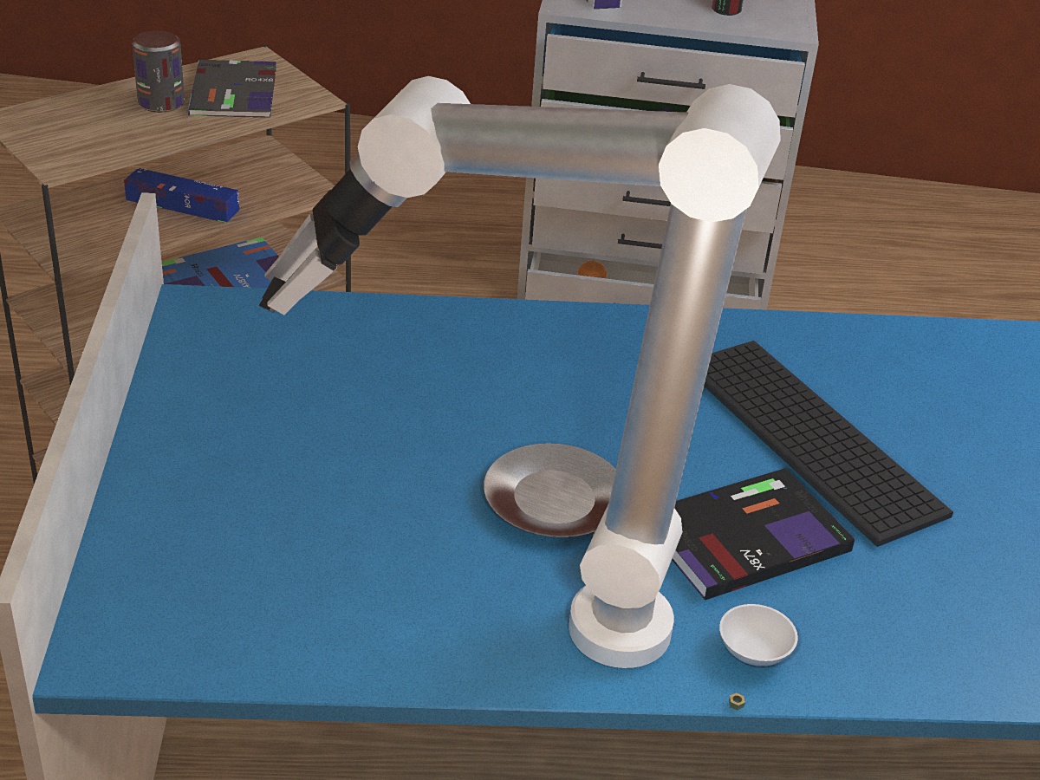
camera to the spot at column 1000, row 611 distance pls 1.84 m
camera to the nut at column 737, row 698 distance pls 1.69 m
camera to the bowl at column 757, row 634 distance pls 1.78 m
camera to the spot at column 653, row 254 distance pls 3.45 m
camera to the plate at column 550, row 489 distance pls 1.97 m
camera to the book at column 754, row 533 distance pls 1.90 m
closer to camera: the spot at column 416, row 382 or the spot at column 737, row 735? The spot at column 416, row 382
Please tell me the depth of the spot at column 683, row 280 as seen from the camera. 1.43 m
